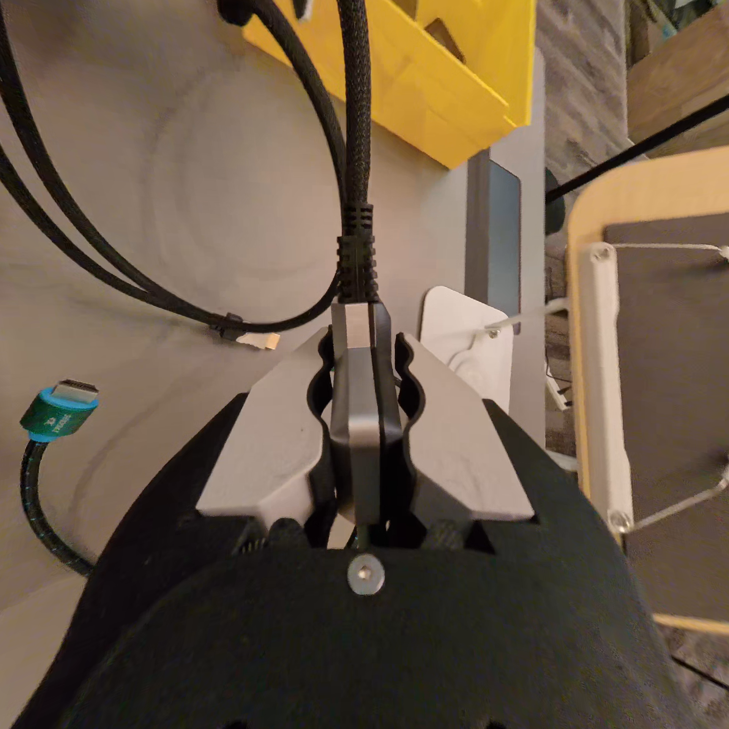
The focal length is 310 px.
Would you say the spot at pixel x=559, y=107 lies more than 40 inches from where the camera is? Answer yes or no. yes
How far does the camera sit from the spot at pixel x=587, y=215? About 24.4 centimetres.
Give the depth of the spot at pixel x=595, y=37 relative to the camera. It's about 224.0 centimetres away.
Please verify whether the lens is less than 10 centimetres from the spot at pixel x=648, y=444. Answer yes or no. no
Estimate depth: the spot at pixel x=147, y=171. 24.0 centimetres from the camera.
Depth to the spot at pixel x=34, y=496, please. The depth is 17.5 centimetres.
